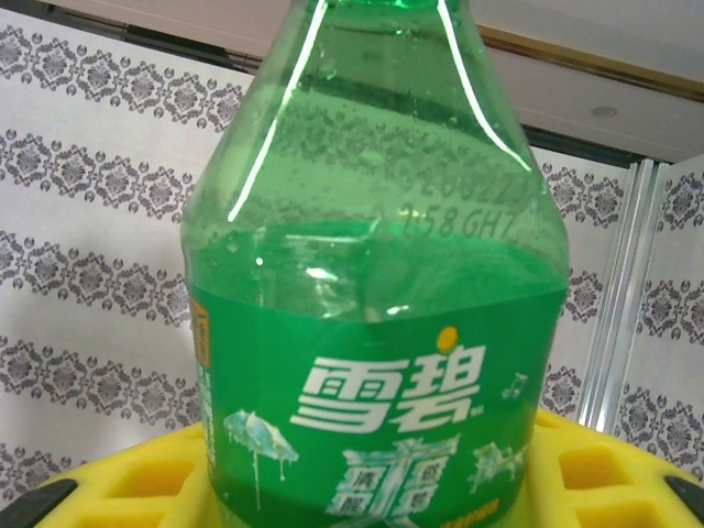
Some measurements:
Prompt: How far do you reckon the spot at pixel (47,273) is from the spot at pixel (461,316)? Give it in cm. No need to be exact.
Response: 67

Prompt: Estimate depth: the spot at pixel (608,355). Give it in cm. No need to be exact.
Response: 57

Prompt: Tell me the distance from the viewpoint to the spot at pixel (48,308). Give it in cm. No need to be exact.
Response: 57

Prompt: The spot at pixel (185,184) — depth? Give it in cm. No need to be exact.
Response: 59

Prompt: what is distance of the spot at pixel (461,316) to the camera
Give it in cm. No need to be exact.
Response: 5

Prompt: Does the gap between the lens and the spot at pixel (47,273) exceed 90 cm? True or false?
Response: false

